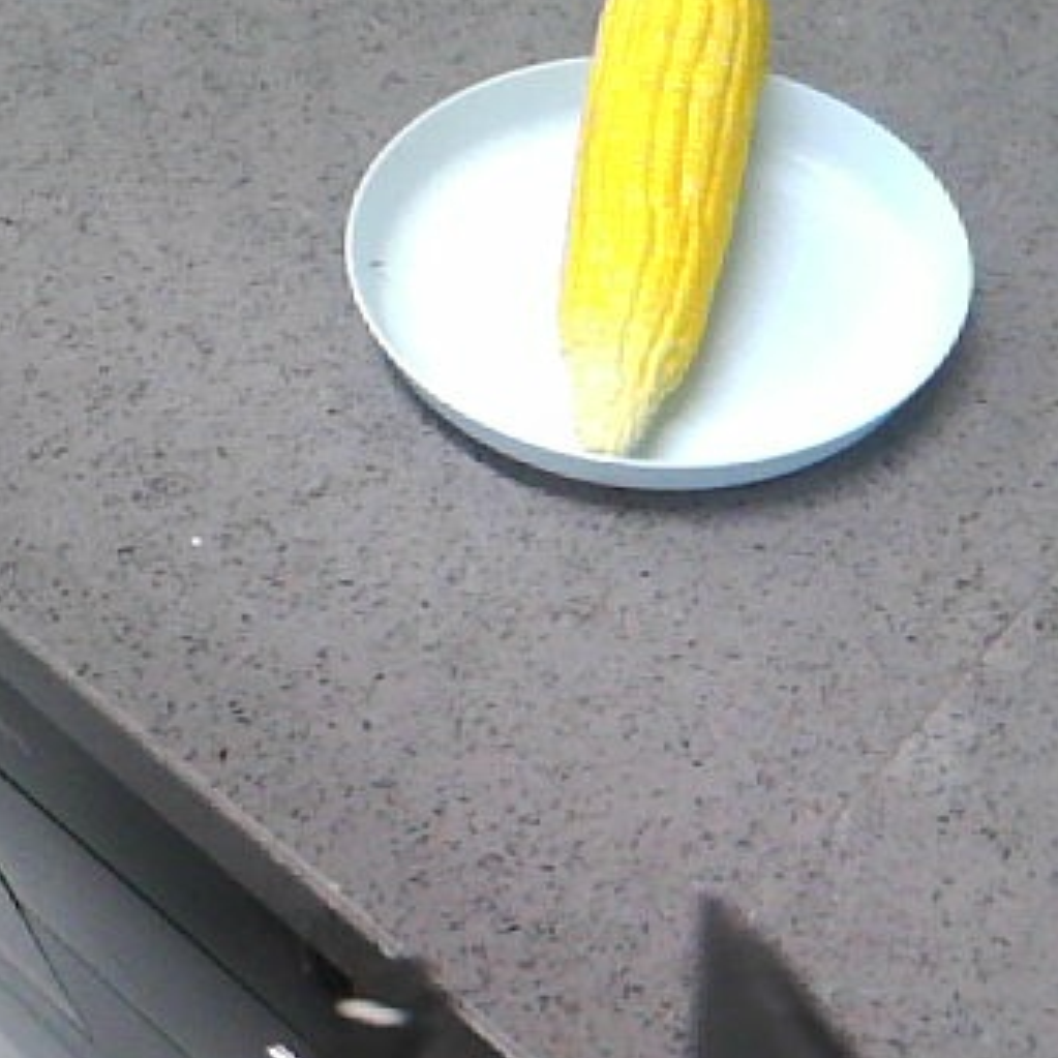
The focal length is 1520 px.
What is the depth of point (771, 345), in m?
0.453
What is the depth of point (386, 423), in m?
0.434
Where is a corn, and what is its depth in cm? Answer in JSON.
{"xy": [677, 57], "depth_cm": 44.5}
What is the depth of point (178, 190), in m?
0.489
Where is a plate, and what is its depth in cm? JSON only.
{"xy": [845, 296], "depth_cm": 46.6}
